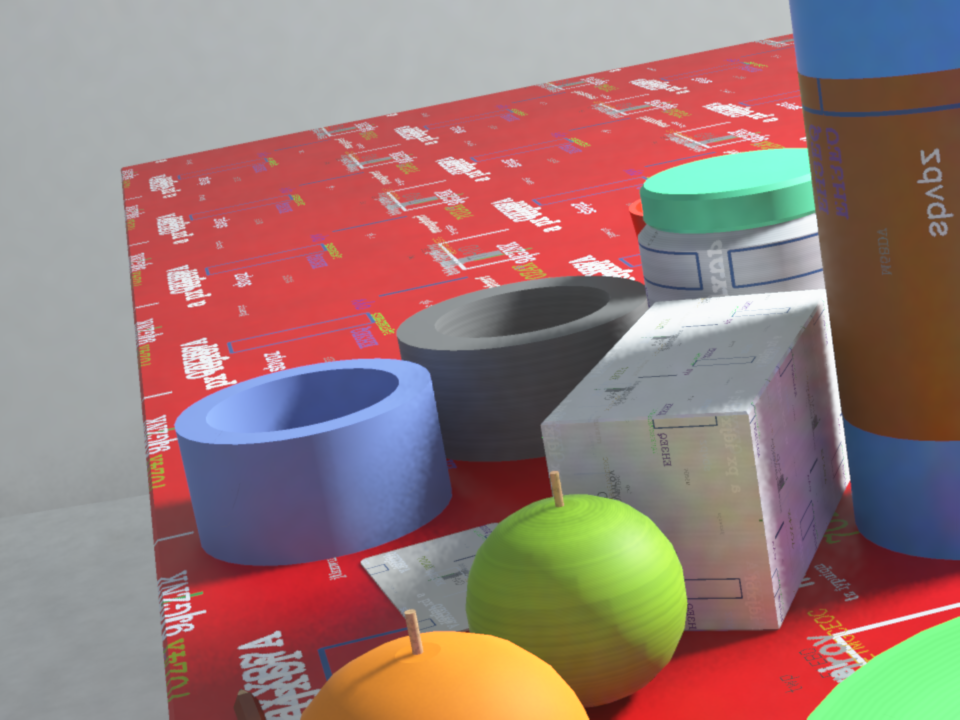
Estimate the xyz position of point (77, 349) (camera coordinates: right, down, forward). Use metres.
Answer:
(-0.705, -0.018, 3.323)

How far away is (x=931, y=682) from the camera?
0.494 meters

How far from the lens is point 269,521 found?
0.696 m

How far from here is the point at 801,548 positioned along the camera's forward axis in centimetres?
60.5

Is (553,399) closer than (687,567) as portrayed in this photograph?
No

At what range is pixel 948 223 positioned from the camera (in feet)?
1.863

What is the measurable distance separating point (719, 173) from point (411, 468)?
16.1cm

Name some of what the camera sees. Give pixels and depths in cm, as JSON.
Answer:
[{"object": "box", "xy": [717, 444], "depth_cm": 56.0}]

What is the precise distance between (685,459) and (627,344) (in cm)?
8.8

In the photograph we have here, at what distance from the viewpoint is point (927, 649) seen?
50.6cm

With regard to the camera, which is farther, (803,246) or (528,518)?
(803,246)

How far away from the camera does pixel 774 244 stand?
0.684 metres

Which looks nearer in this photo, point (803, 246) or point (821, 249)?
point (821, 249)

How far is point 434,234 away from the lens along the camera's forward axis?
1.245 meters

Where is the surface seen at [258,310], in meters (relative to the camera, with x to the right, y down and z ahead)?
(-0.131, -0.029, 1.118)

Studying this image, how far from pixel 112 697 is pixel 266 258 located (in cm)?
143.6

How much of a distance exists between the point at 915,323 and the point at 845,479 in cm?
10.8

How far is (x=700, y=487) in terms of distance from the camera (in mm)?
566
